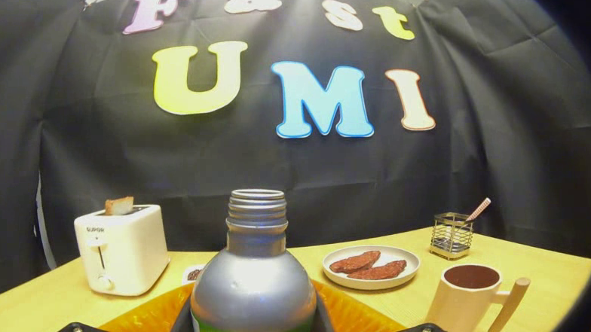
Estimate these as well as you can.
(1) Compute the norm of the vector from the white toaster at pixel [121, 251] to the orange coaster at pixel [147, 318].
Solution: 29.6 centimeters.
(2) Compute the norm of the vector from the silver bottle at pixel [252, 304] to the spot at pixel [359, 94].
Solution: 83.2 centimeters.
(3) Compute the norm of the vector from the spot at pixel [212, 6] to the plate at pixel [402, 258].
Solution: 114.1 centimeters.
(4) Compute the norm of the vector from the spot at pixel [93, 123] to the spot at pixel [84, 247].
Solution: 53.8 centimeters.
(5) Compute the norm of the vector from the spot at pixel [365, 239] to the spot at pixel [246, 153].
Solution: 48.3 centimeters.
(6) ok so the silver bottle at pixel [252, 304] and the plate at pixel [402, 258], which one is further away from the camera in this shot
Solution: The plate.
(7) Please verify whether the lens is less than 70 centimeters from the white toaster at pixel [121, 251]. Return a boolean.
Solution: True
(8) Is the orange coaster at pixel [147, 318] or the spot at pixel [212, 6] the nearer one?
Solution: The orange coaster at pixel [147, 318].
